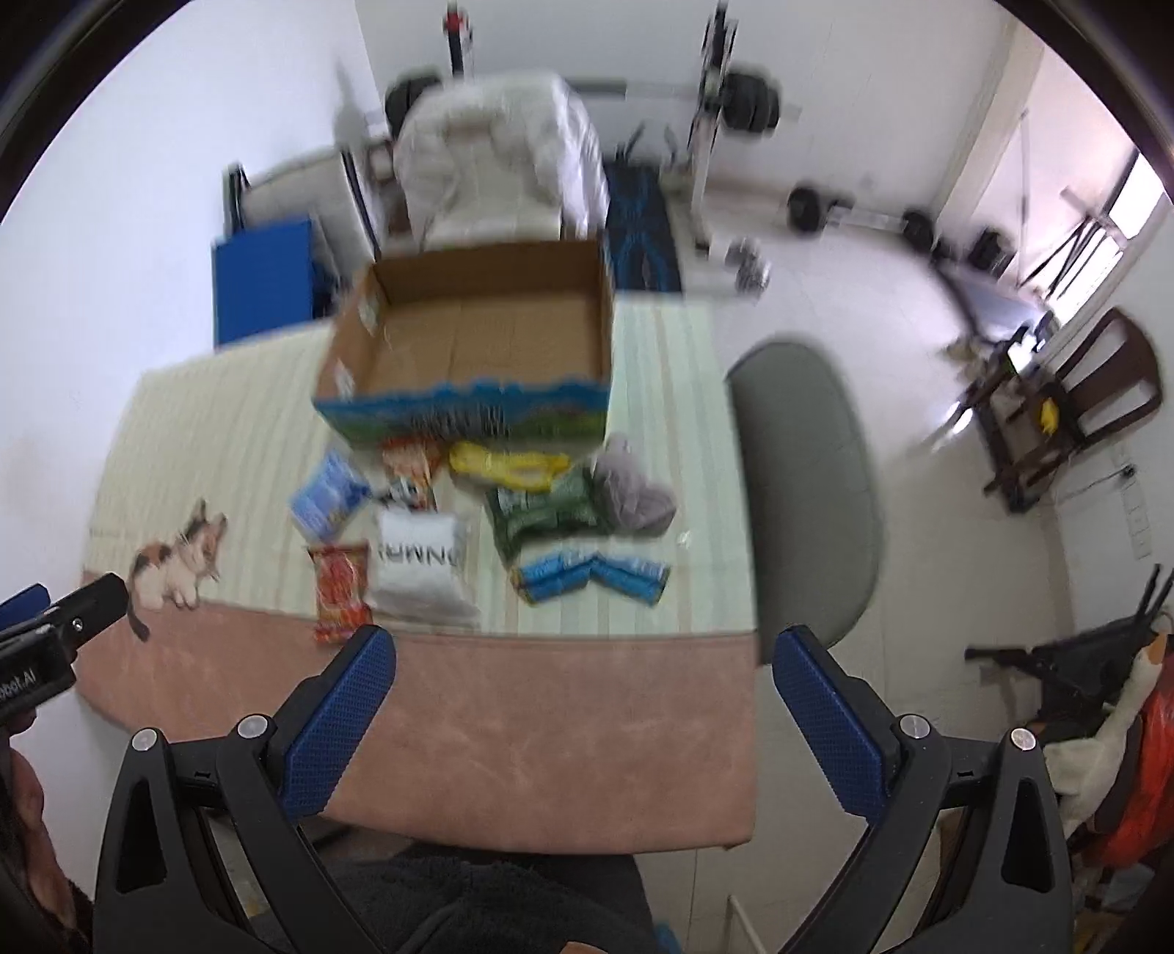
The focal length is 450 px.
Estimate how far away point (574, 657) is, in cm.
48.1
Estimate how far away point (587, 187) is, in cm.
119.9
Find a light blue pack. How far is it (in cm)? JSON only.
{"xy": [327, 492], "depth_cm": 52.1}
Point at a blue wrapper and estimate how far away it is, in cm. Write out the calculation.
Position in the image: (601, 572)
Edges: (516, 576), (667, 579)
Size in the image = √((667 - 516)² + (579 - 576)²) = 151 px
Real size ≈ 17.0 cm
Distance = focal length × real size / size in the image = 450 × 17.0 / 151 = 50.7 cm
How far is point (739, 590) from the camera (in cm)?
50.1
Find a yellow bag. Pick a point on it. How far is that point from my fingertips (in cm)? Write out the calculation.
Where the fingertips would meet: at (585, 622), depth ≈ 12.9 cm
Yellow bag: at (507, 463), depth ≈ 53.7 cm
Ahead = object depth - fingertip depth = 53.7 - 12.9 = 40.8 cm
Right of the fingertips ≈ -9.0 cm
Down from the fingertips ≈ -7.8 cm
Distance = √(ahead² + right² + down²) = √(40.8² + (-9.0)² + (-7.8)²) = 42.5 cm
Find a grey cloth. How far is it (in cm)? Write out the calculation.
Position in the image: (635, 492)
Edges: (594, 457), (662, 535)
Size in the image = √((662 - 594)² + (535 - 457)²) = 103 px
Real size ≈ 12.3 cm
Distance = focal length × real size / size in the image = 450 × 12.3 / 103 = 53.7 cm
